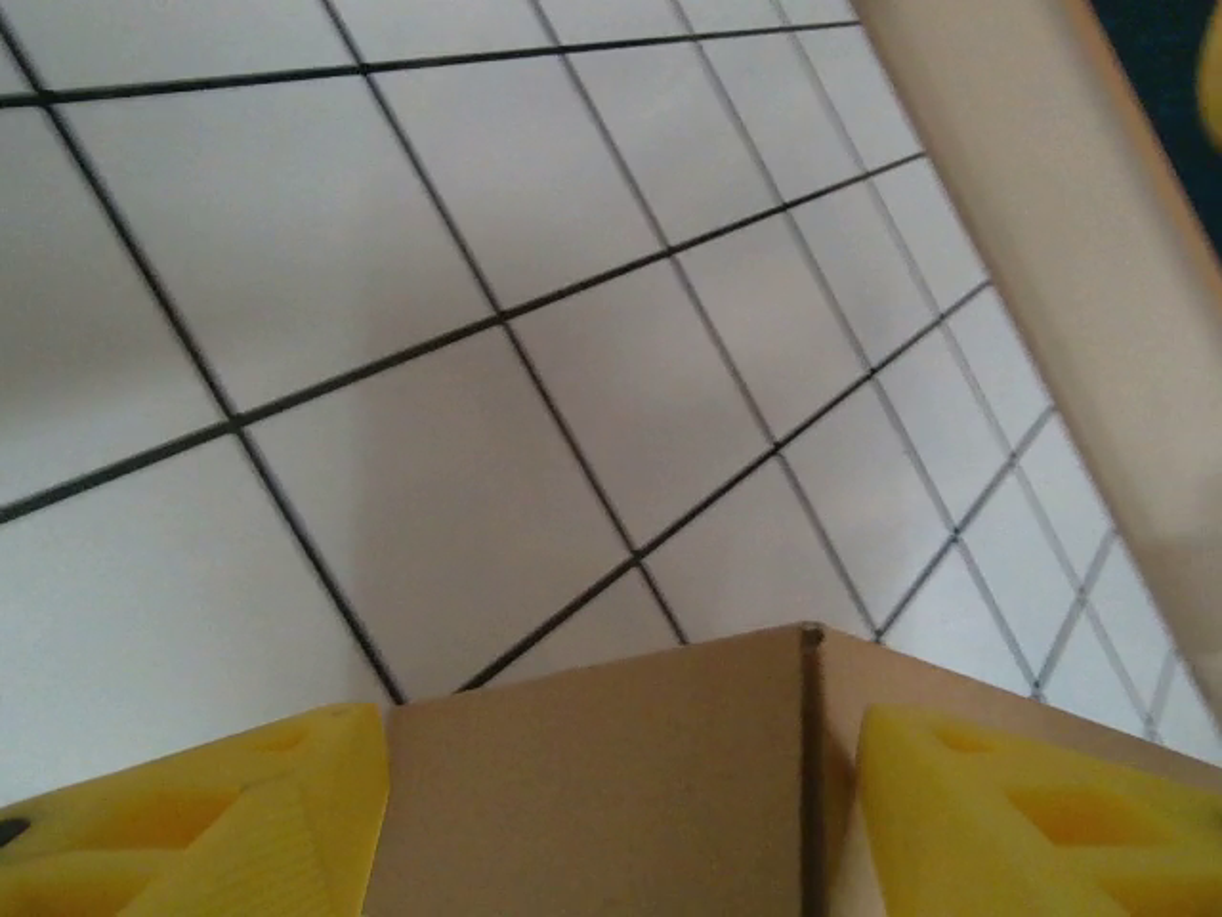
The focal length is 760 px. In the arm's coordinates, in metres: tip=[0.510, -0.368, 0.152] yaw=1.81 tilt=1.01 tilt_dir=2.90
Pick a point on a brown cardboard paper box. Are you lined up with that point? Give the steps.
Brown cardboard paper box: at (676, 782)
Going straight down, the gripper lands at: (302, 753)
Error right in the picture ≈ 0.014 m
Error up in the picture ≈ -0.005 m
Picture right, in the arm's axes = (cos(yaw), sin(yaw)) = (cos(1.81), sin(1.81)) = (-0.237, 0.972)
Picture up, in the arm's axes = (-sin(yaw), cos(yaw)) = (-0.972, -0.237)
Move = error right × picture right + error up × picture up = 0.014 × (-0.237, 0.972) + (-0.005) × (-0.972, -0.237) = (0.002, 0.015) m
Goal = tip + move = (0.510, -0.368) + (0.002, 0.015) = (0.512, -0.353) m
Length of the move = √(0.002² + 0.015²) = 0.015 m
Lined up (within 0.02 m)? 0.015 < 0.02, so yes
